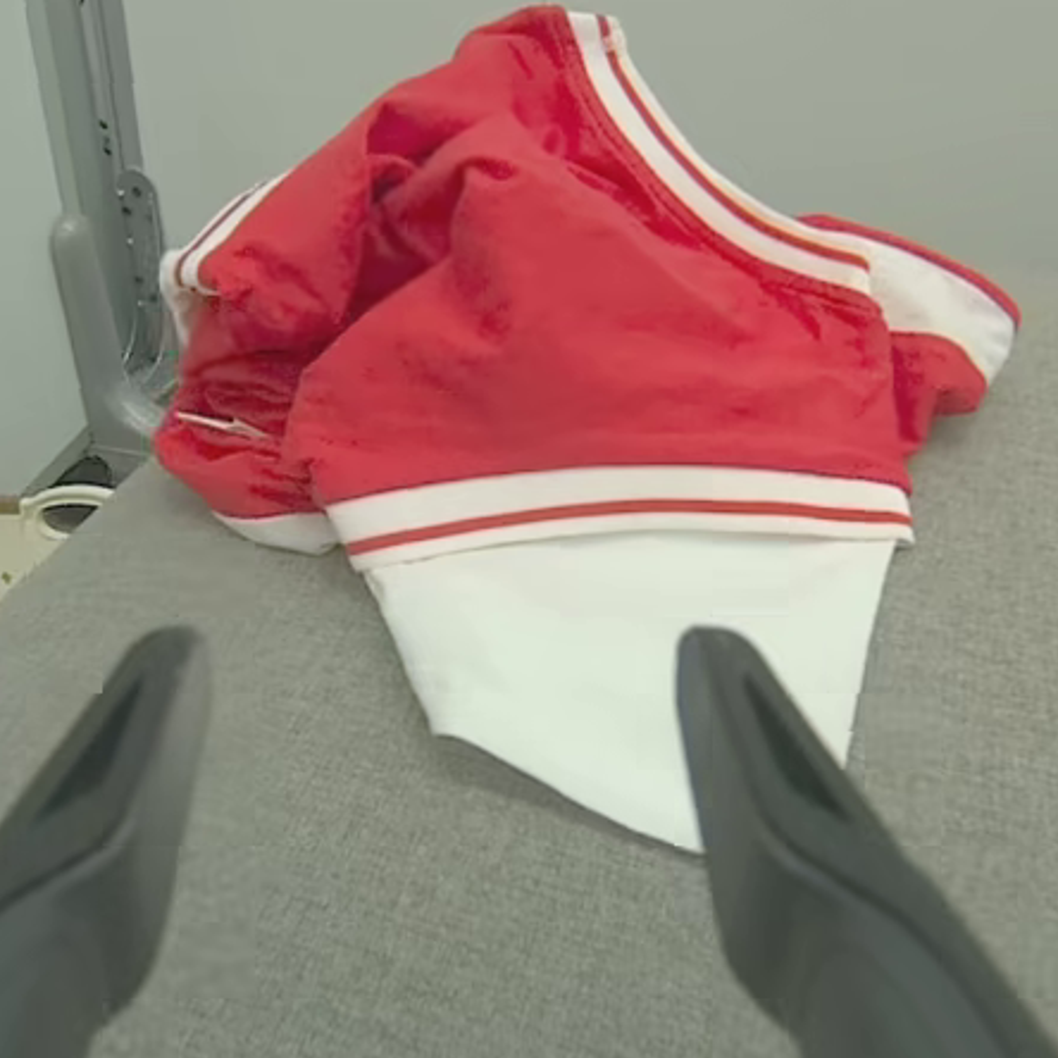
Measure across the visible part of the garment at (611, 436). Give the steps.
Real span ≈ 21.5 cm
Edge pixels: (252, 188), (875, 619)
Span in pixels = sqrt((875 - 252)^2 + (619 - 188)^2) = 758 px
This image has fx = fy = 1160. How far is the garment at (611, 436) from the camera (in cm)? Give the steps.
Distance from the camera = focal length * real span / span in pixels = 1160 * 21.5 / 758 = 32.9 cm
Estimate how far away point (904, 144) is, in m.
0.745
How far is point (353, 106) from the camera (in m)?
0.860
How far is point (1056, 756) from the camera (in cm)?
26.3
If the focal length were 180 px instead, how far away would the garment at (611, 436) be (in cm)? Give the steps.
Distance from the camera = focal length * real span / span in pixels = 180 * 21.5 / 758 = 5.1 cm
